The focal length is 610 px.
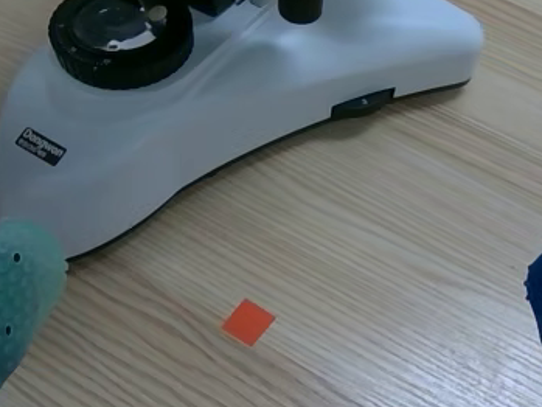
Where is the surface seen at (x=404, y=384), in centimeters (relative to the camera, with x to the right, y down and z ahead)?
(6.4, 8.7, 28.2)

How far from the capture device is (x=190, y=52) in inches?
11.77

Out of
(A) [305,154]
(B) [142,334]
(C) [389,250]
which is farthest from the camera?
(A) [305,154]

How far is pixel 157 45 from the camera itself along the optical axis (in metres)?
0.29

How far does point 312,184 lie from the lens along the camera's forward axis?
13.72 inches

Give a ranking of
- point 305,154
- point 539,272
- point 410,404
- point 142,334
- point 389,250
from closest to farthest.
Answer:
point 539,272 → point 410,404 → point 142,334 → point 389,250 → point 305,154

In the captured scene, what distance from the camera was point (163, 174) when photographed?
309mm

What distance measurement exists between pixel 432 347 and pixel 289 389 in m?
0.07

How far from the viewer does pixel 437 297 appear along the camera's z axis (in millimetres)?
307

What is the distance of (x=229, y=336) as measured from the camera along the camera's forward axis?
11.75 inches

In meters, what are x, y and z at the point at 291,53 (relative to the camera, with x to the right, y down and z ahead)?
(0.011, -0.077, 0.322)

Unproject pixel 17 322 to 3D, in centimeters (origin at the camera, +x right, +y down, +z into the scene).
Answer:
(-4.2, 2.0, 10.4)

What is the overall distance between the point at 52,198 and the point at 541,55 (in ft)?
1.06

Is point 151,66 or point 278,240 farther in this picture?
point 278,240

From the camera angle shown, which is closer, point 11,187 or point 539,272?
point 539,272

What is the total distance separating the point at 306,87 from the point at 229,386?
15.8 cm

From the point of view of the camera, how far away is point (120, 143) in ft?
0.94

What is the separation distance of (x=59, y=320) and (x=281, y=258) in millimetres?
113

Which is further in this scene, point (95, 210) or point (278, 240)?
point (278, 240)

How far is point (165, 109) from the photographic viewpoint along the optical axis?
29.2cm

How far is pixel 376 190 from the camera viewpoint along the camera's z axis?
1.134 ft

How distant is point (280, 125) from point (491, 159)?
12.9cm

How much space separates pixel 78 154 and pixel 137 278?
70 mm
